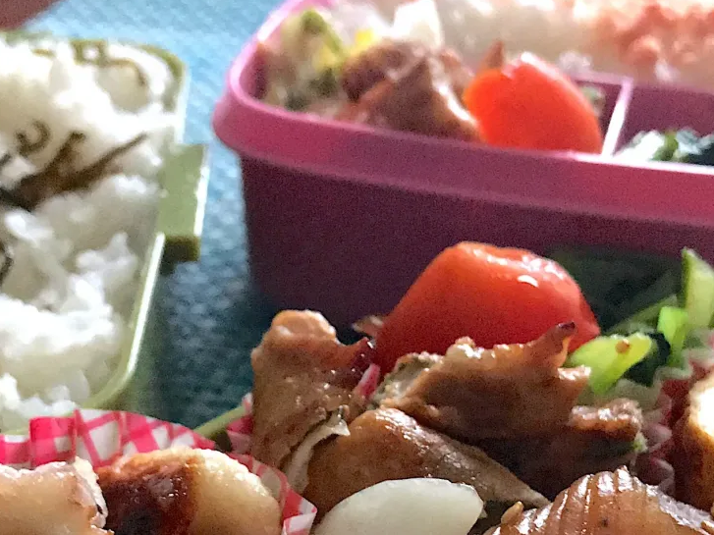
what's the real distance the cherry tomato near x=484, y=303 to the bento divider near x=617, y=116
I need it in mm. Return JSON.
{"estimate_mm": 98}
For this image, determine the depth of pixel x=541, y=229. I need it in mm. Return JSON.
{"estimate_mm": 304}
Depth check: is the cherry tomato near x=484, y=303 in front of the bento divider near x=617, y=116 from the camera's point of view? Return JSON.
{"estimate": true}
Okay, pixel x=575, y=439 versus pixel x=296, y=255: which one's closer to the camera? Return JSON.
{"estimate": "pixel x=575, y=439"}
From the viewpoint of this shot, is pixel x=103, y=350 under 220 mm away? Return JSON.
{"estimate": false}
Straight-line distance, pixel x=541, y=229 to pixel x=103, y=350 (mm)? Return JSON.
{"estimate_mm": 86}
